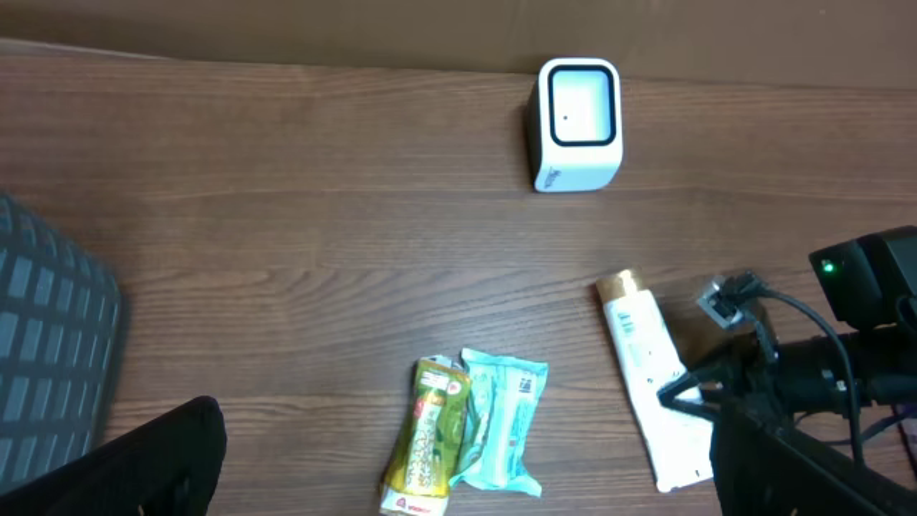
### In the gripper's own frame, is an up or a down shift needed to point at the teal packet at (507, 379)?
down

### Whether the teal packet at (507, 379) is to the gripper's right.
yes

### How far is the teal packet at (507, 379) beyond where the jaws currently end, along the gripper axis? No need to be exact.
approx. 11 in

